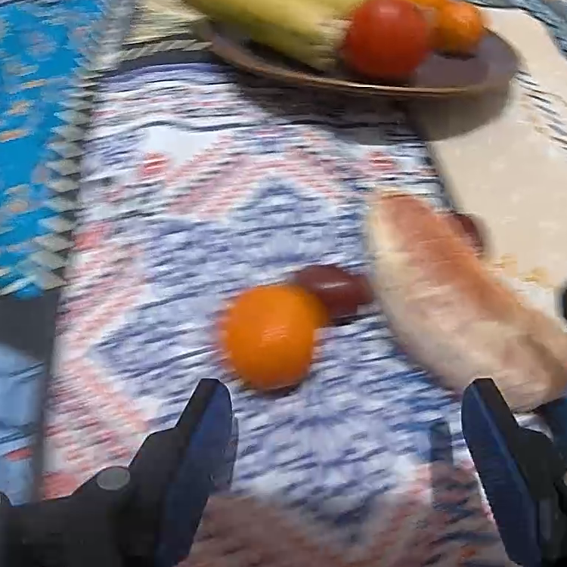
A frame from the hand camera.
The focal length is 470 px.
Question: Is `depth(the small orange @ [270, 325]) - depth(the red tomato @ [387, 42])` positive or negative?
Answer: Negative

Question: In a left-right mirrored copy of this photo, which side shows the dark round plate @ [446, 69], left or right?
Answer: Left

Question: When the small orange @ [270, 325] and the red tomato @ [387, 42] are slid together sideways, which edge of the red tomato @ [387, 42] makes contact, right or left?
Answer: Left

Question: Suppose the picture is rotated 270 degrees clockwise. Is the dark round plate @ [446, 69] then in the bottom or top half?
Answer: Top

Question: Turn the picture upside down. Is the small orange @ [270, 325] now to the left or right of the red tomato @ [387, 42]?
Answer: Right

